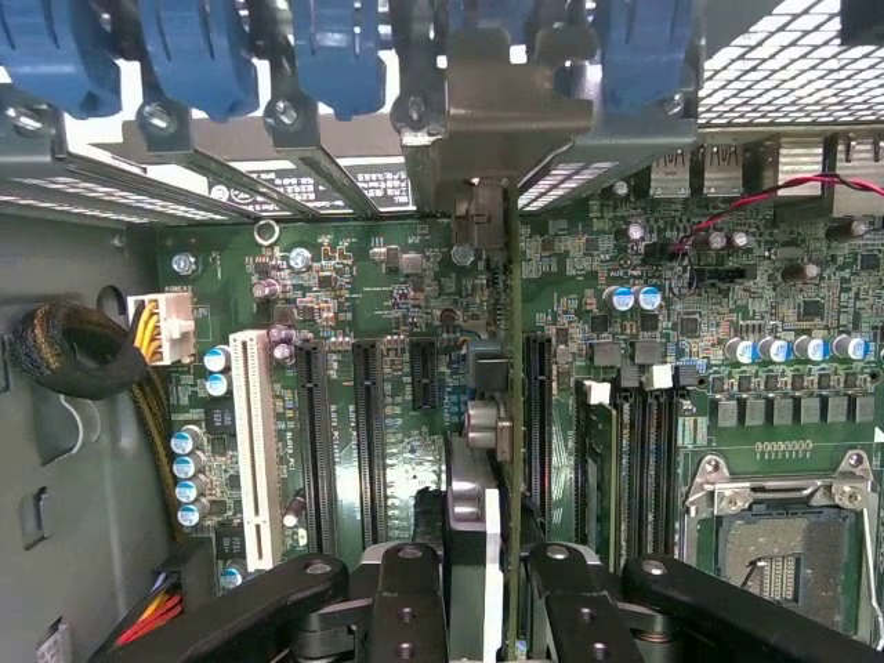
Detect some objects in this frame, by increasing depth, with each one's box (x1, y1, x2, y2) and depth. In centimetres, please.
1. blue plastic clip: [593, 0, 693, 113], 7.1 cm
2. blue plastic clip: [138, 0, 260, 122], 7.1 cm
3. blue plastic clip: [0, 0, 122, 119], 7.2 cm
4. blue plastic clip: [290, 0, 385, 120], 7.4 cm
5. white power connector: [127, 291, 195, 366], 18.0 cm
6. blue silver capacitor: [633, 286, 662, 311], 18.9 cm
7. blue silver capacitor: [602, 286, 635, 312], 18.9 cm
8. white PCI slot: [229, 330, 283, 572], 19.1 cm
9. blue silver capacitor: [206, 373, 229, 398], 19.2 cm
10. blue silver capacitor: [173, 450, 206, 479], 19.3 cm
11. blue silver capacitor: [170, 425, 204, 456], 19.3 cm
12. blue silver capacitor: [175, 474, 207, 504], 19.4 cm
13. black RAM module slot: [409, 338, 438, 410], 19.4 cm
14. blue silver capacitor: [177, 497, 210, 528], 19.5 cm
15. black RAM module slot: [523, 334, 552, 523], 19.5 cm
16. black RAM module slot: [352, 340, 387, 548], 19.6 cm
17. black RAM module slot: [296, 341, 337, 555], 19.8 cm
18. green computer motherboard: [159, 199, 884, 640], 19.8 cm
19. blue silver capacitor: [220, 561, 247, 591], 20.0 cm

